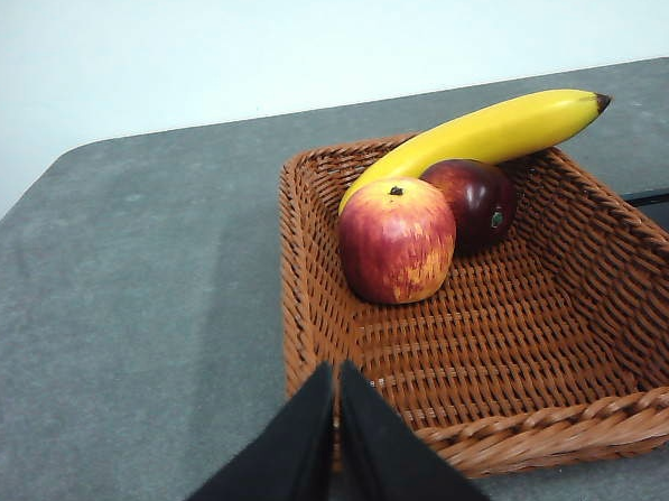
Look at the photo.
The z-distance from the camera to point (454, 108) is 0.637 m.
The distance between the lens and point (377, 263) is 0.286 m.
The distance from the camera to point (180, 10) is 0.605 m.
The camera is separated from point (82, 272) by 0.402 m.
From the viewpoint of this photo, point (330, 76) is 0.666 m away.
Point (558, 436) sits 0.173 m from the camera.
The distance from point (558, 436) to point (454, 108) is 0.528 m.
